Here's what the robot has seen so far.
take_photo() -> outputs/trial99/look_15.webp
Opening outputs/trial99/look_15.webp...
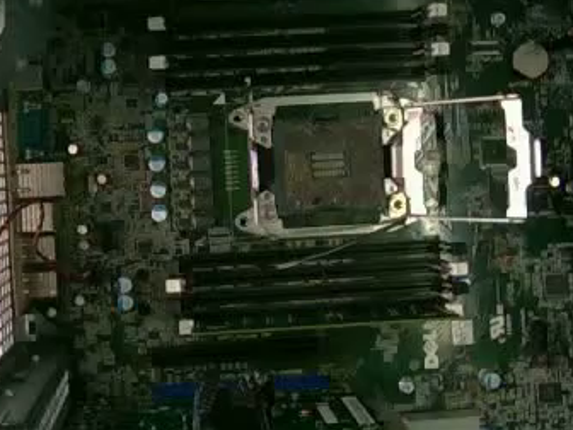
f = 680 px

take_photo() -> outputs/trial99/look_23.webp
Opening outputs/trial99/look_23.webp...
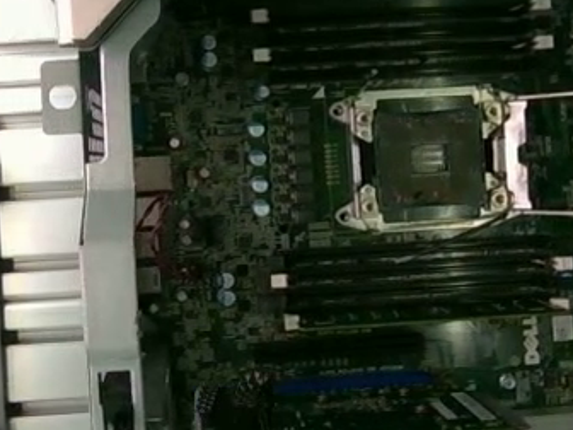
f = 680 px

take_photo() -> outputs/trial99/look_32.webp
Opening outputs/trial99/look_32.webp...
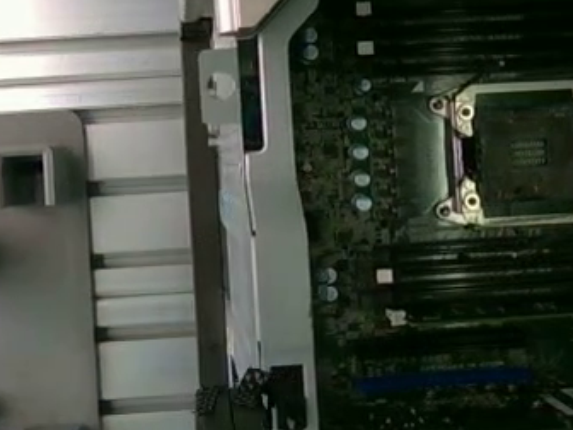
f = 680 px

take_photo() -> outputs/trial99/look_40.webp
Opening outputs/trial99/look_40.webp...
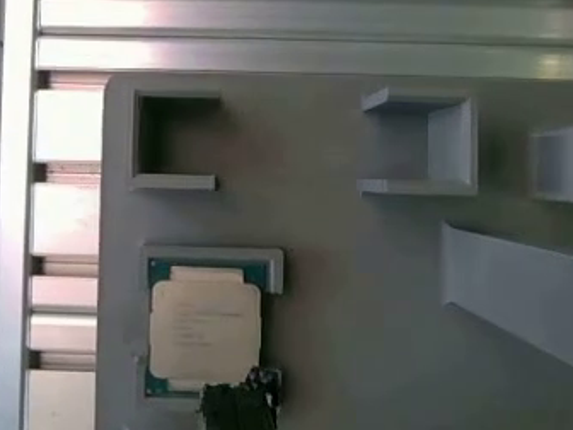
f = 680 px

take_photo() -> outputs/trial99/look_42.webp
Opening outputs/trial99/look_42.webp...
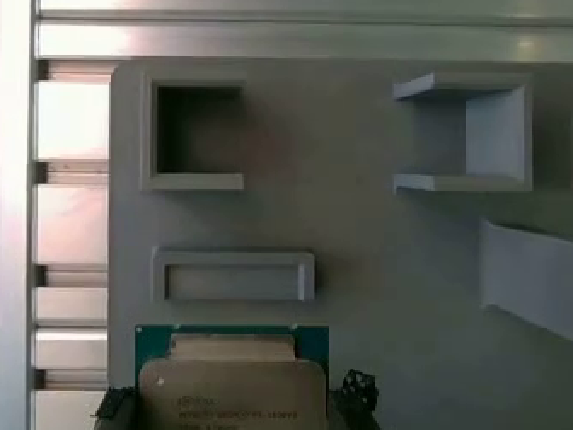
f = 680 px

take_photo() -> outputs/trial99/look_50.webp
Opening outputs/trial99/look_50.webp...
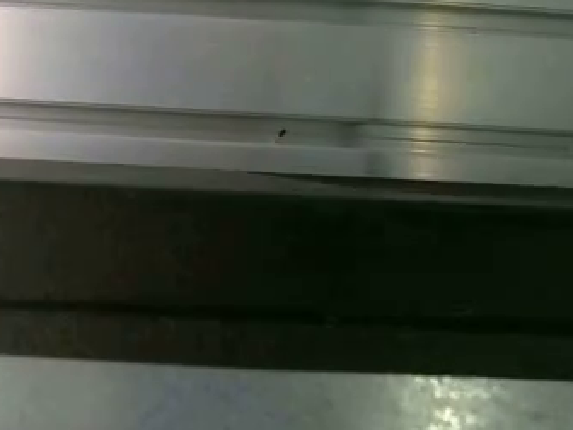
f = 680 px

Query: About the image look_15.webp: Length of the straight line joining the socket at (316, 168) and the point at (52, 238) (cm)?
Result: 14.3 cm
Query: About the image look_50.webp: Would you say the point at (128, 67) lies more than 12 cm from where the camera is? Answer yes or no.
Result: yes
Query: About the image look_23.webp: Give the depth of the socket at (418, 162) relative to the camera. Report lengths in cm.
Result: 37.0 cm
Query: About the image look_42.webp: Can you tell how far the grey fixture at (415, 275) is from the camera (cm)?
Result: 26.9 cm
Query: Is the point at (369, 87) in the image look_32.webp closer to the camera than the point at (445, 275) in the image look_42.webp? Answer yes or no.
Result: no
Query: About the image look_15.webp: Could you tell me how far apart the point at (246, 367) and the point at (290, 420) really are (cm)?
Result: 5.3 cm
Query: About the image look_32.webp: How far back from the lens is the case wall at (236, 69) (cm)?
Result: 21.5 cm
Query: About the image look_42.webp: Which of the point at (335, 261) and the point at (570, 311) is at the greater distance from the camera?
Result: the point at (335, 261)
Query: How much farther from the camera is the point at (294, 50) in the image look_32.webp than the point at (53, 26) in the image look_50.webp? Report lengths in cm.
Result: 14.6 cm
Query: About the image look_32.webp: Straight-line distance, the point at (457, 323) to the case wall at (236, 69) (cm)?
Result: 21.6 cm
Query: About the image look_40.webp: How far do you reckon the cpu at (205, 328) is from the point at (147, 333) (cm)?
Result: 2.8 cm
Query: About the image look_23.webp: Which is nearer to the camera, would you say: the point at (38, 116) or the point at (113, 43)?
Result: the point at (113, 43)
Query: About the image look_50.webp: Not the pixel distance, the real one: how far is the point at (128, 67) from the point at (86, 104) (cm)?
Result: 1.8 cm
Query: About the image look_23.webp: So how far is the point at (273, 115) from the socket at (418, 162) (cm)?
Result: 8.1 cm
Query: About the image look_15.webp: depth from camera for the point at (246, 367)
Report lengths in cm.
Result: 37.0 cm
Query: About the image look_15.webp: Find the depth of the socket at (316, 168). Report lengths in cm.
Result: 36.7 cm
